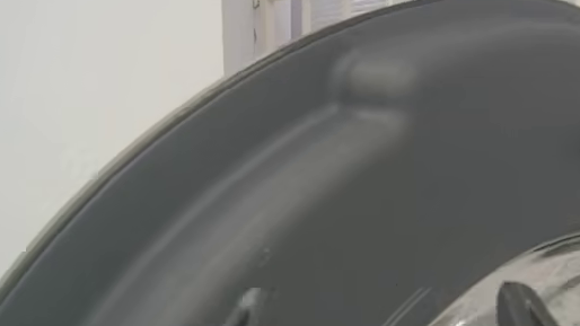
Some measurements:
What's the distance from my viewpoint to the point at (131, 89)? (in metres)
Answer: 1.41
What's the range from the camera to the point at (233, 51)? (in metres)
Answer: 1.41
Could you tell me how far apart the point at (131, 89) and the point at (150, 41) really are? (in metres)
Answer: 0.12
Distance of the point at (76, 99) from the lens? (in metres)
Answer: 1.41
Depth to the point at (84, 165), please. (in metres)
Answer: 1.40
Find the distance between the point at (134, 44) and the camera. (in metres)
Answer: 1.40
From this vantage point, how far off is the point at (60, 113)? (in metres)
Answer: 1.41
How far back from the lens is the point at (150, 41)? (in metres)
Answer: 1.40
